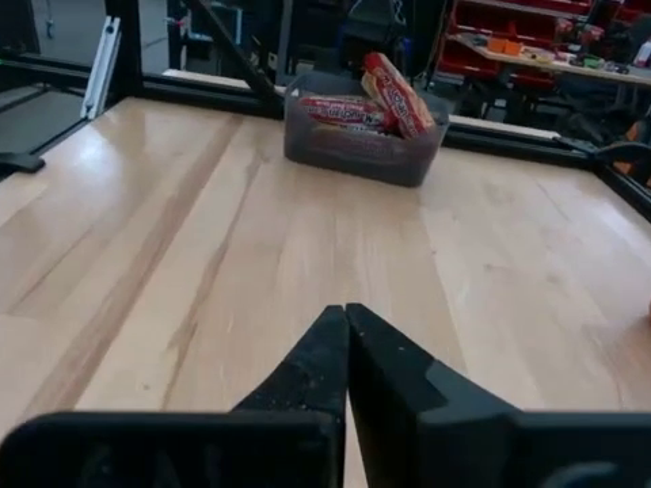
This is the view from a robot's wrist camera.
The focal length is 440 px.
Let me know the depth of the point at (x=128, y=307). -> 29.1 centimeters
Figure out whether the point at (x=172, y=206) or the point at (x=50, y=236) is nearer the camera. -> the point at (x=50, y=236)
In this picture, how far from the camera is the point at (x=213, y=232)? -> 38.2 centimeters
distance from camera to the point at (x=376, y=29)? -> 56.5 centimeters
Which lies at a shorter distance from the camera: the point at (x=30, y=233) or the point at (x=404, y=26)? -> the point at (x=30, y=233)
